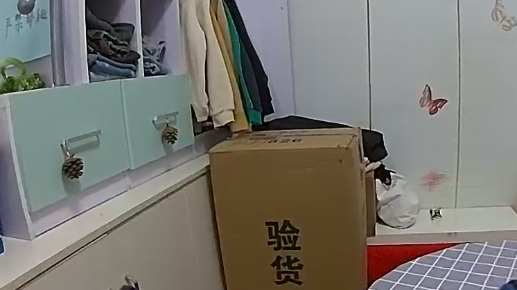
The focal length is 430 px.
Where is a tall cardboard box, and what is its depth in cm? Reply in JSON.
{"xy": [287, 190], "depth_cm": 125.2}
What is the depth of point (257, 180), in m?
1.259
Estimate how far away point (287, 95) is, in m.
1.855
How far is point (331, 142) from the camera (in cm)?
125.3
